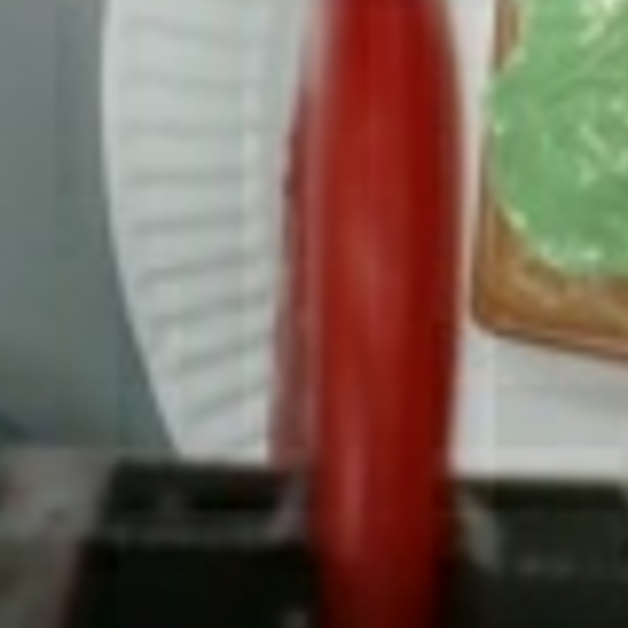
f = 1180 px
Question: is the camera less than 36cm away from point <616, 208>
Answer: yes

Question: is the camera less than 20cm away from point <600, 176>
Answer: yes

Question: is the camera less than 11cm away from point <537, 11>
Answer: no

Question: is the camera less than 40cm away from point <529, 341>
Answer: yes

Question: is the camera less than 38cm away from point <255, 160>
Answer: yes

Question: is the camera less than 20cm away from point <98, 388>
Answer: no

